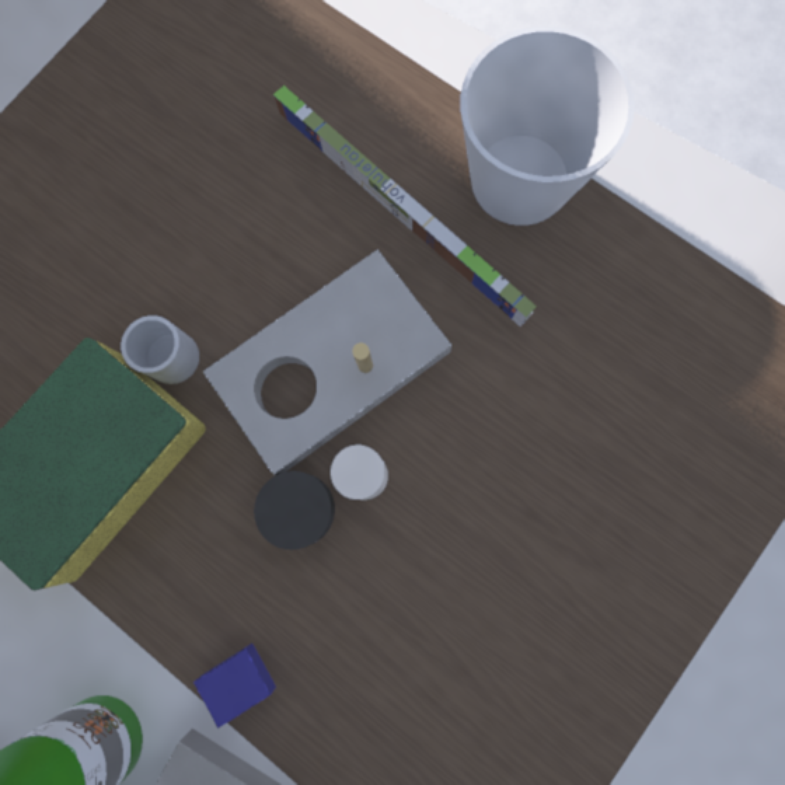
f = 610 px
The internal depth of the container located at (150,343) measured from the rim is 29 millimetres.
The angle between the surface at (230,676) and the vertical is 90°.
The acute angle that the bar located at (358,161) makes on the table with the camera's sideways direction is 44°.
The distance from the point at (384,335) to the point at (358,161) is 108 millimetres.
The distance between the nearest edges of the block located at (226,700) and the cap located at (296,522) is 55 millimetres.
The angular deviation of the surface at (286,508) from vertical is 90°.
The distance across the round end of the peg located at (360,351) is 9 millimetres.
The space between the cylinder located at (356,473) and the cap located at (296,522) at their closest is 8 millimetres.
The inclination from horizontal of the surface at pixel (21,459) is 0°.
